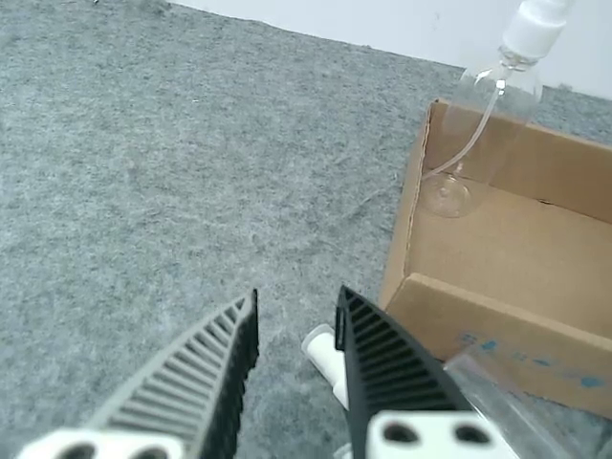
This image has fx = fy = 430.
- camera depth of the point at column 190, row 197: 0.276 meters.
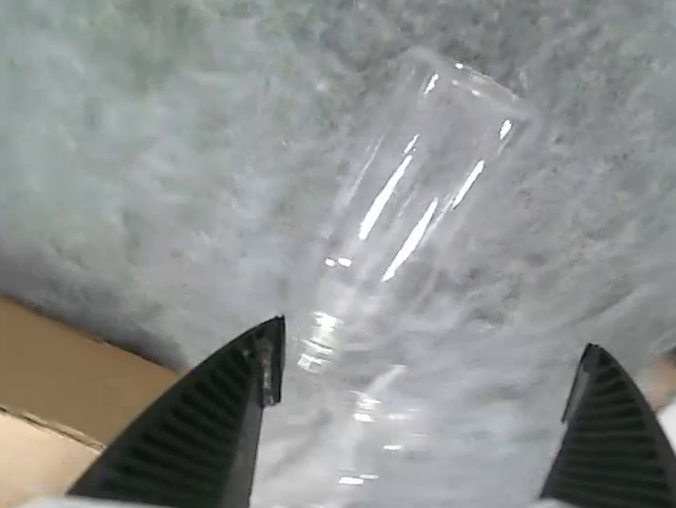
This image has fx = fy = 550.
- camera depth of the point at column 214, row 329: 0.221 meters.
